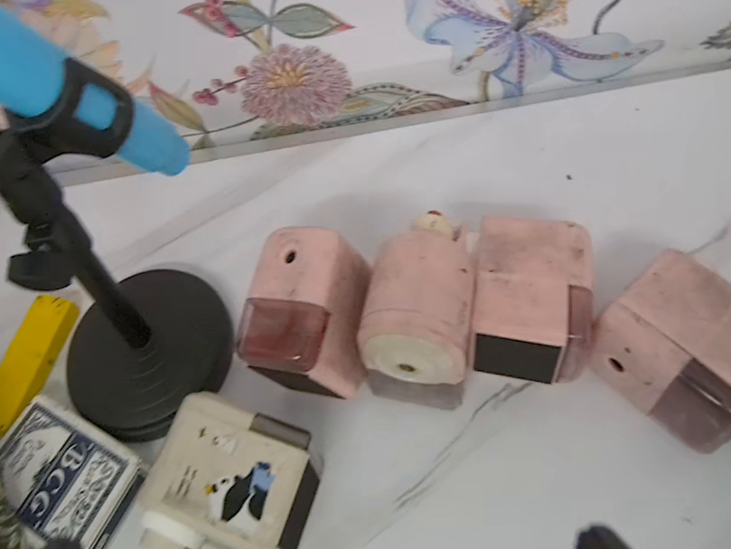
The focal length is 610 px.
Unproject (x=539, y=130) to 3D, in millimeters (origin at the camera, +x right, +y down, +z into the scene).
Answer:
(130, -103, 466)

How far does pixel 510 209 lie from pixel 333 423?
0.608ft

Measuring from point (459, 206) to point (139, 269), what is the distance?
234mm

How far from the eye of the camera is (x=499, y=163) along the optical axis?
45.2cm

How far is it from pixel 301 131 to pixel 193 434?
26.8 centimetres

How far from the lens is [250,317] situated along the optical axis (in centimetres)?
33.0

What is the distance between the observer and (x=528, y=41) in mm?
456

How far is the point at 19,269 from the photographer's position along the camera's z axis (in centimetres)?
25.8

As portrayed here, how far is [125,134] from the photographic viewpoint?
0.277 metres

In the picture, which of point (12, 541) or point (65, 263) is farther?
point (12, 541)

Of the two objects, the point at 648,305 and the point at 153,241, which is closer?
the point at 648,305

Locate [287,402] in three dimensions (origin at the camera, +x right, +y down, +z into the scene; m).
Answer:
(-0.049, 0.070, 0.370)

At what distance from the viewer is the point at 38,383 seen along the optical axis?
1.270ft

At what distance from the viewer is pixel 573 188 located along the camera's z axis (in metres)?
0.433

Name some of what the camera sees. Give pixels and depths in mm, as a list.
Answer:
- flat yellow bar [25, 361]: 390 mm
- black stand [151, 361]: 373 mm
- dark printed card box [72, 482]: 342 mm

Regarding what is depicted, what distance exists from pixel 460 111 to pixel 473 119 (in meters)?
0.018

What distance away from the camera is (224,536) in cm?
29.5

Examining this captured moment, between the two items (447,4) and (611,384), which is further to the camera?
(447,4)
